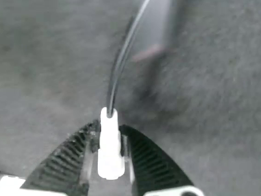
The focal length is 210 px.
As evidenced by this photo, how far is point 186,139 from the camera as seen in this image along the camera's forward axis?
0.141m

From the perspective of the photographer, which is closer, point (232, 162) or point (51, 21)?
point (51, 21)

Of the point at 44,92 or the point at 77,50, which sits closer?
the point at 77,50

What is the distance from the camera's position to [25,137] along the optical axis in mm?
175

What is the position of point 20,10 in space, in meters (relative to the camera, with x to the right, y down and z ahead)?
(-0.052, -0.041, 0.098)

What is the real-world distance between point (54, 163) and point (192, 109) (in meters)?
0.079

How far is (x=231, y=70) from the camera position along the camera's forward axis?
10.2cm

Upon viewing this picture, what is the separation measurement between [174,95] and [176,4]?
0.160 ft

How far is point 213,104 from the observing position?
118 millimetres

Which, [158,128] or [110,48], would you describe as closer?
[110,48]

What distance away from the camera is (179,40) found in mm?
96

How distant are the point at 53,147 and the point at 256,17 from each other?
0.167 metres

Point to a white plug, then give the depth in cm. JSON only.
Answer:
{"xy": [110, 154], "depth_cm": 11.9}

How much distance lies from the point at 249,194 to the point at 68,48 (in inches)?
7.01

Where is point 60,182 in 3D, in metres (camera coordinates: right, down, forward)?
(-0.028, 0.034, 0.084)

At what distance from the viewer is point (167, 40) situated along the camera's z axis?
0.318 feet

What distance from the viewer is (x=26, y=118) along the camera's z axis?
15.6cm

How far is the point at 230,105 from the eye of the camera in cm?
11.7
